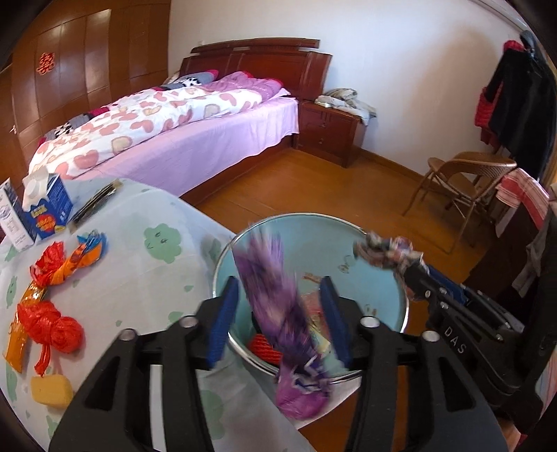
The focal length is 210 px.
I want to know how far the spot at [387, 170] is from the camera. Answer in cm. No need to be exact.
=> I'd estimate 183 cm.
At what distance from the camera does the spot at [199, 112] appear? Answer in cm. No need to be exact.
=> About 101 cm from the camera.
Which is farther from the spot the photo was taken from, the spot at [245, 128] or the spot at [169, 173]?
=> The farther one is the spot at [245, 128].
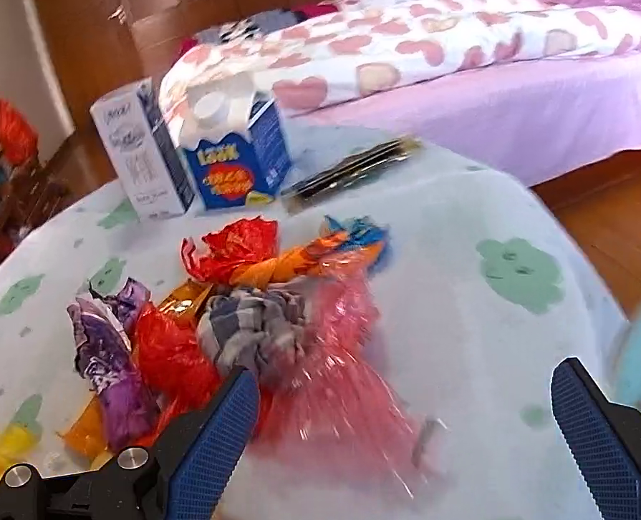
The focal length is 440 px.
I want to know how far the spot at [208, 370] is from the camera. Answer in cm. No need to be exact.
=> I'd estimate 21 cm.
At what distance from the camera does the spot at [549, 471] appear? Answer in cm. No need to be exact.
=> About 14 cm from the camera.
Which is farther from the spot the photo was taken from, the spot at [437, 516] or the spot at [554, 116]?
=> The farther one is the spot at [554, 116].
